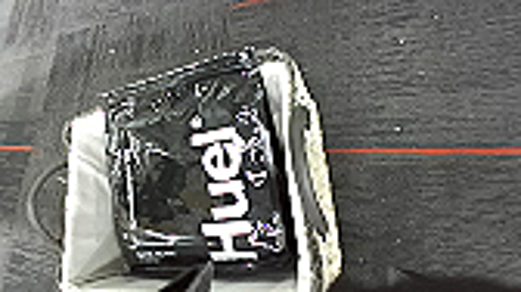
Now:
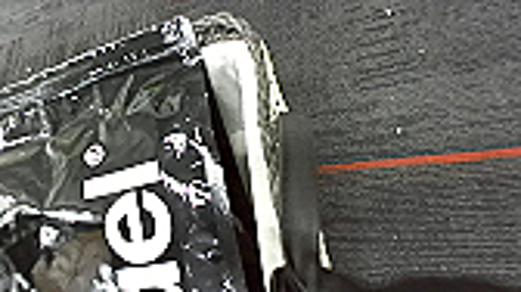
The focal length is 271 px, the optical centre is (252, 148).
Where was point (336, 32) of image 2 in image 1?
[361, 52]
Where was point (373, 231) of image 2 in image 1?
[369, 194]
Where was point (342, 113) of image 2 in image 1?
[359, 112]
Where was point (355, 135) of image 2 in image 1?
[366, 128]
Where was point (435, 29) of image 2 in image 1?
[433, 58]
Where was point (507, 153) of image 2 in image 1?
[466, 151]
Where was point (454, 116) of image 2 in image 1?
[436, 122]
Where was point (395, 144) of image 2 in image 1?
[393, 137]
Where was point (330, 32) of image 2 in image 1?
[357, 51]
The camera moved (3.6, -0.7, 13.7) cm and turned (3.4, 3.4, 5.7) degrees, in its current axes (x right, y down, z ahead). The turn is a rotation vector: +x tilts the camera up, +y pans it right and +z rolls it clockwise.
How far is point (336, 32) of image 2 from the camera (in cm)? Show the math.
Match in image 1: (361, 52)
Lens distortion: small
Without the rotation = (361, 52) rotated by (-3.4, -3.4, -5.7) degrees = (332, 62)
Parallax in y = 62 - 32 = 30 px
Pixels from centre = 62 - 148 = -86 px
Depth = (focal length · move down - pixels from centre · move ahead) / parallax = (271 · (-0.7) - (-86) · 13.7) / 30 = (-189.7 - (-1178.2)) / 30 = 988.5 / 30 = 33.0 cm
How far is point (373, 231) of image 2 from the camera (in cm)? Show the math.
Match in image 1: (369, 194)
Lens distortion: small
Without the rotation = (369, 194) rotated by (-3.4, -3.4, -5.7) degrees = (356, 198)
Parallax in y = 198 - 231 = -33 px
Pixels from centre = 198 - 148 = 50 px
Depth = (focal length · move down - pixels from centre · move ahead) / parallax = (271 · (-0.7) - 50 · 13.7) / (-33) = (-189.7 - 685) / (-33) = -874.7 / (-33) = 26.5 cm
